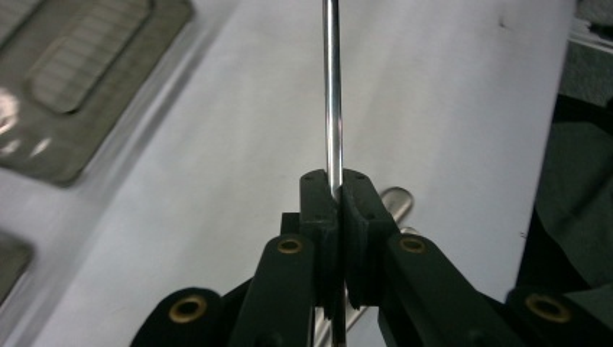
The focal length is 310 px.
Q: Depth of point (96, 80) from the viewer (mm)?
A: It's 167 millimeters away.
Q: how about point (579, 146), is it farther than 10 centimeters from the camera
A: Yes.
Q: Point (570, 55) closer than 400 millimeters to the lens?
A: No.
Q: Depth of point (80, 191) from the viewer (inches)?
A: It's about 7.1 inches away.
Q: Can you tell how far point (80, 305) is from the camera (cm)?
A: It's roughly 16.3 centimeters from the lens.
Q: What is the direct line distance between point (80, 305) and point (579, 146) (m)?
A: ~0.371 meters
